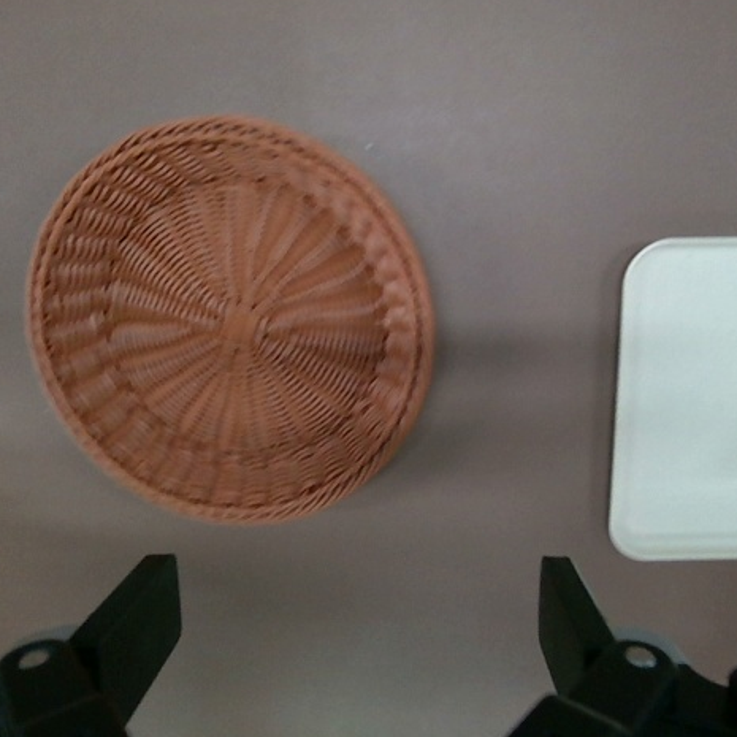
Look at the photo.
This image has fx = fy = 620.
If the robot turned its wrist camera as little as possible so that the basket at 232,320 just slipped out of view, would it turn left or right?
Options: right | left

right

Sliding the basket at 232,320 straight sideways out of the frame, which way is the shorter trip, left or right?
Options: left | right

left

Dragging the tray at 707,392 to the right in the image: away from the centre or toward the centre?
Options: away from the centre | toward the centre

away from the centre

